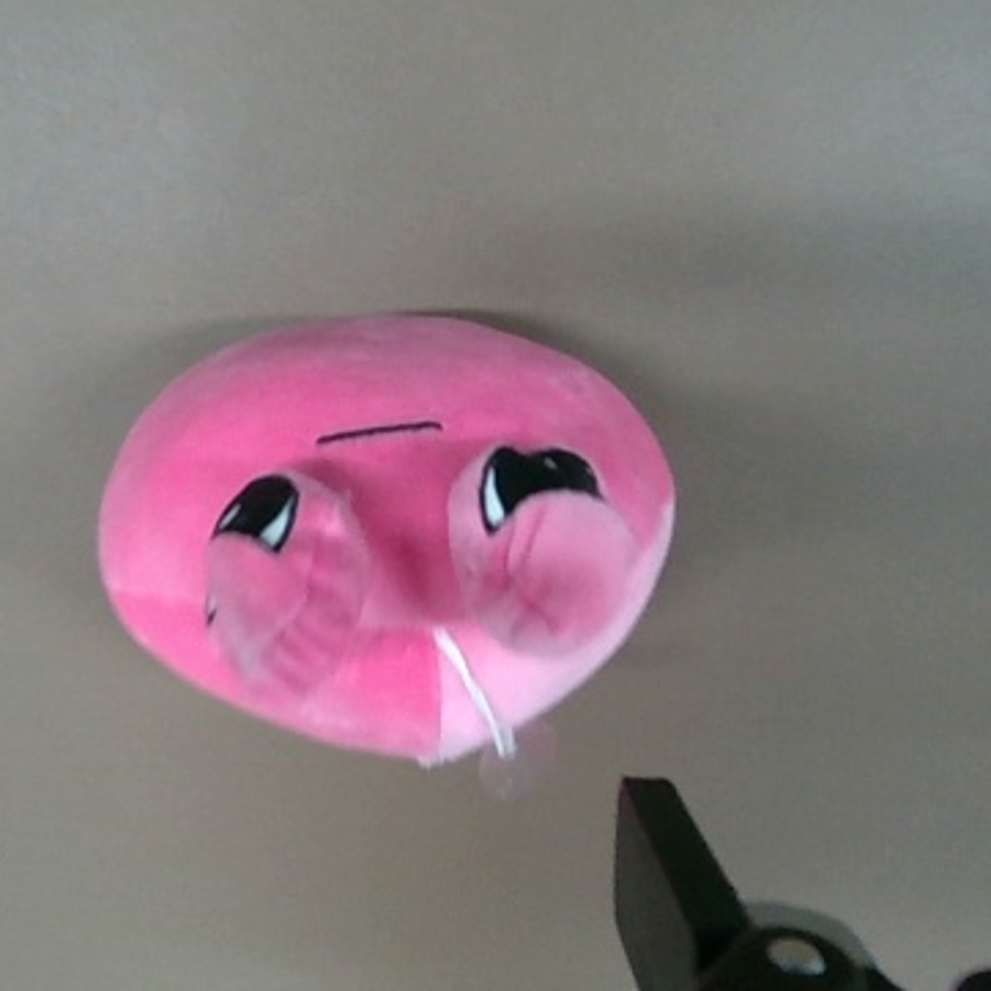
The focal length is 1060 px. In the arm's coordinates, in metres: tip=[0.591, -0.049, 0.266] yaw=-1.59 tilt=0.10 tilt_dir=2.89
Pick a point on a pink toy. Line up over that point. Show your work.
Pink toy: at (390, 529)
Going straight down, the gripper lands at: (338, 609)
Gap right in the picture ≈ 0.013 m
Gap up in the picture ≈ 0.014 m
Picture right, in the arm's axes = (cos(yaw), sin(yaw)) = (cos(-1.59), sin(-1.59)) = (-0.019, -1.000)
Picture up, in the arm's axes = (-sin(yaw), cos(yaw)) = (1.000, -0.019)
Move = gap right × picture right + gap up × picture up = 0.013 × (-0.019, -1.000) + 0.014 × (1.000, -0.019) = (0.014, -0.013) m
Goal = tip + move = (0.591, -0.049) + (0.014, -0.013) = (0.605, -0.062) m
Distance to move = √(0.014² + (-0.013)²) = 0.019 m
Already lined up (within 0.02 m)? 0.019 < 0.02, so yes
